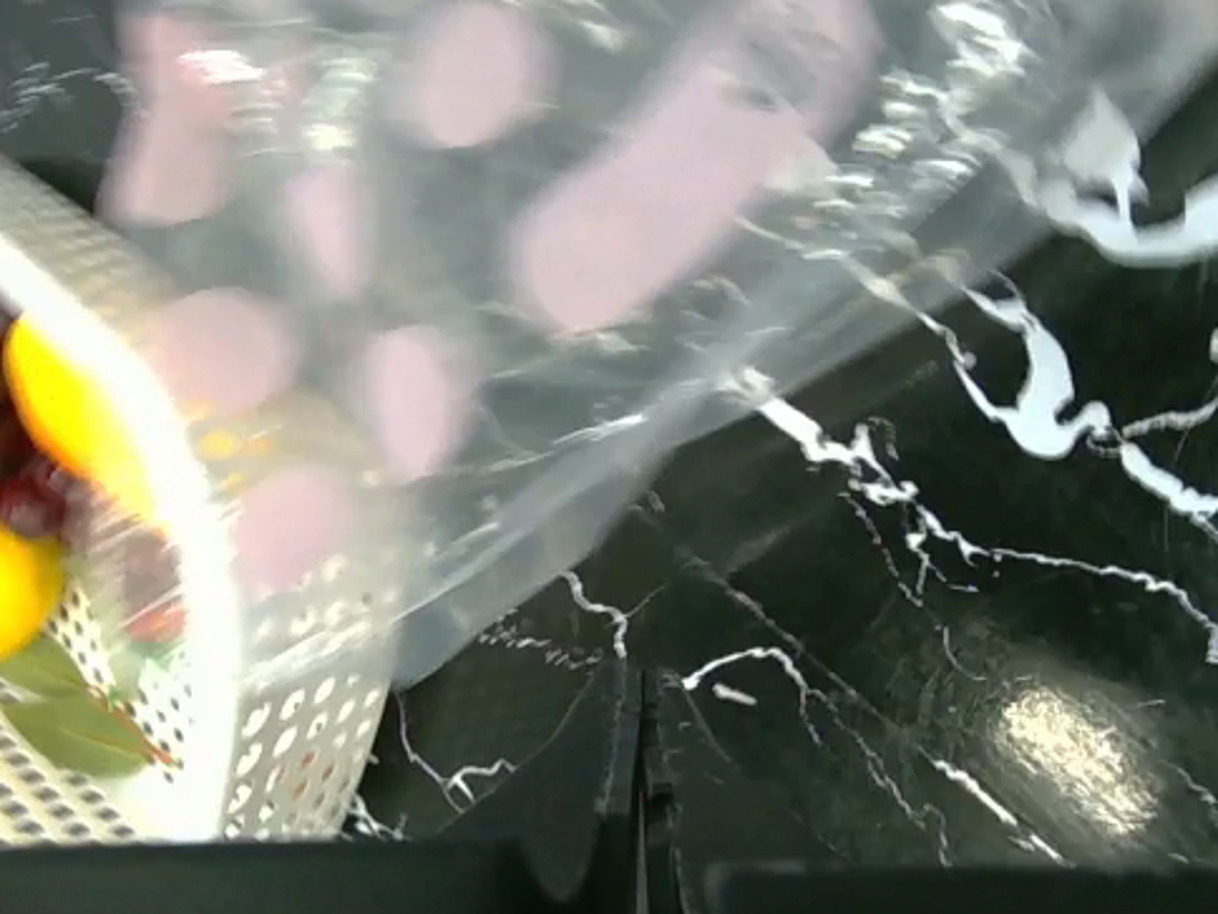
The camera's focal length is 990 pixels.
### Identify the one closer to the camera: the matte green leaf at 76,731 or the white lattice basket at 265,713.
the white lattice basket

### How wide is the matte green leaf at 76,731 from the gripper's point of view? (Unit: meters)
approximately 0.027 m

